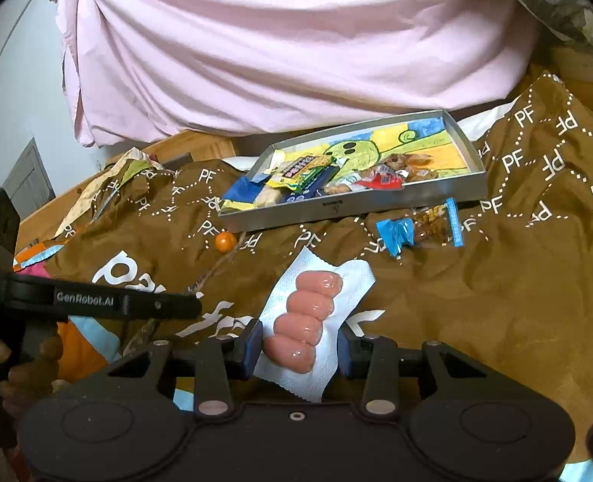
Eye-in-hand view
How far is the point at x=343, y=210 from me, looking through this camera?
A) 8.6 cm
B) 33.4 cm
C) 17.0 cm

B

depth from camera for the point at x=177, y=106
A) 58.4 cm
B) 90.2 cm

A

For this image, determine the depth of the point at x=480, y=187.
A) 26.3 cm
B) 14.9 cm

A

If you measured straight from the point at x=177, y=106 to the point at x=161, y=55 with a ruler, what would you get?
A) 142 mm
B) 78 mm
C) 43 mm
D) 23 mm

A

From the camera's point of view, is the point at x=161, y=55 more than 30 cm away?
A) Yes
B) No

A

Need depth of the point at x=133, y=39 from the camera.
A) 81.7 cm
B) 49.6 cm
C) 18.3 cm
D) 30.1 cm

B

